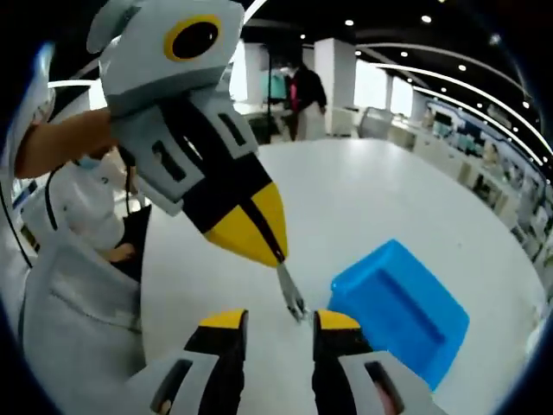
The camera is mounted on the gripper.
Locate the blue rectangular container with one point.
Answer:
(x=403, y=311)
